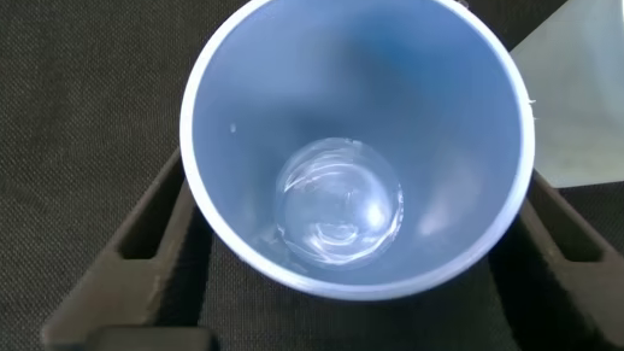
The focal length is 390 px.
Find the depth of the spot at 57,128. Approximately 19.1 centimetres.
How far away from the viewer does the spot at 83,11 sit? Around 20.2 centimetres.
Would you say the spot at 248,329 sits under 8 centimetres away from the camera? No.
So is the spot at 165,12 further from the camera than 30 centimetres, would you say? No.
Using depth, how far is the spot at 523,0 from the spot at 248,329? Straight line: 21.6 centimetres.
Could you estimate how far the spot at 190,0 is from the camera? Estimated at 20.4 centimetres.
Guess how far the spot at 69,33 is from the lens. The spot at 69,33 sits about 19.9 centimetres away.
